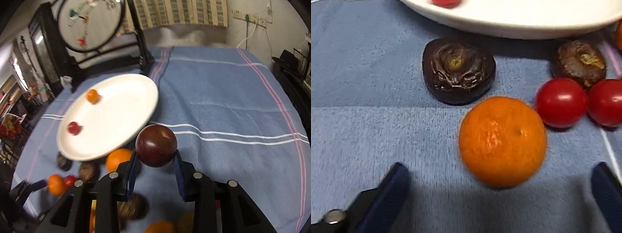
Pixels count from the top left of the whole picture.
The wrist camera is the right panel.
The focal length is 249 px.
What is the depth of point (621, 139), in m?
0.149
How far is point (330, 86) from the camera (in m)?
0.145
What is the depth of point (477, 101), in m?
0.154
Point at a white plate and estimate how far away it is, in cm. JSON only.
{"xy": [584, 11], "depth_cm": 21.3}
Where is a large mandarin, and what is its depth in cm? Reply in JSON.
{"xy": [503, 141], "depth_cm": 10.6}
